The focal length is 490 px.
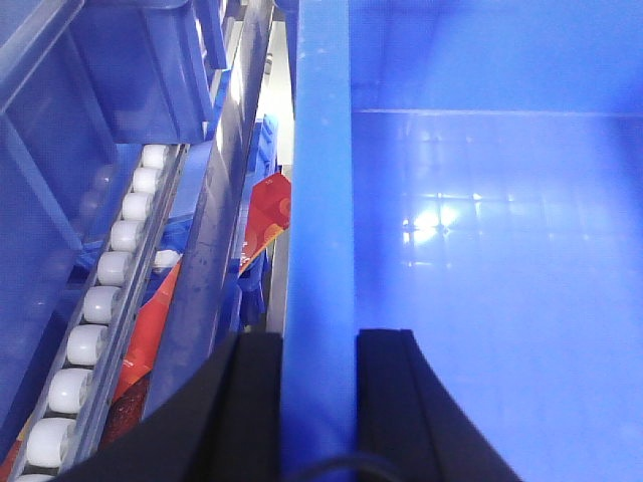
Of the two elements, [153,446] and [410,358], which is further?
[410,358]

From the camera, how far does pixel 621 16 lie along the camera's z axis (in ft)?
0.88

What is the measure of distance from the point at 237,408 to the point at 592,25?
0.29 m

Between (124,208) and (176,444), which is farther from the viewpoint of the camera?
(124,208)

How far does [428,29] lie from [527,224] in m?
0.13

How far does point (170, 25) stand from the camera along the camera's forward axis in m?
0.42

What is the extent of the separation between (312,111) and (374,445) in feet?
0.35

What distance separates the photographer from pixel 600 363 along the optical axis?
26.8 centimetres

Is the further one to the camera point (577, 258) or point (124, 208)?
point (124, 208)

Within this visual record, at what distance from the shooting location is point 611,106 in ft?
1.08

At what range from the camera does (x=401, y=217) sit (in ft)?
1.00

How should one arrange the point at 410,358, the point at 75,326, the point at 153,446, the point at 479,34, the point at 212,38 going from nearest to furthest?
the point at 153,446, the point at 410,358, the point at 479,34, the point at 75,326, the point at 212,38

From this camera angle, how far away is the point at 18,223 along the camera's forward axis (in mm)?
327

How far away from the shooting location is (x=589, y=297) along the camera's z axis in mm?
285

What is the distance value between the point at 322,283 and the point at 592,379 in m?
0.21

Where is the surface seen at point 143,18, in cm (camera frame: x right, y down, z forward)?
(-13.8, -16.5, 40.8)

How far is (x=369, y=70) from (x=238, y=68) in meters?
0.30

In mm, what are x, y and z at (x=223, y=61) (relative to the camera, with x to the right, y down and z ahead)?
(-100, -179, 565)

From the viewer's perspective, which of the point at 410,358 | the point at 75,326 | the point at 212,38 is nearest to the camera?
the point at 410,358

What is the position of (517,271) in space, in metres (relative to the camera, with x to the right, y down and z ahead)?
(0.119, 0.030, 0.286)

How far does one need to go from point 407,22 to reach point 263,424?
0.818ft

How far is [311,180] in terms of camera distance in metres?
0.14

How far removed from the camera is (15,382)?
329 millimetres
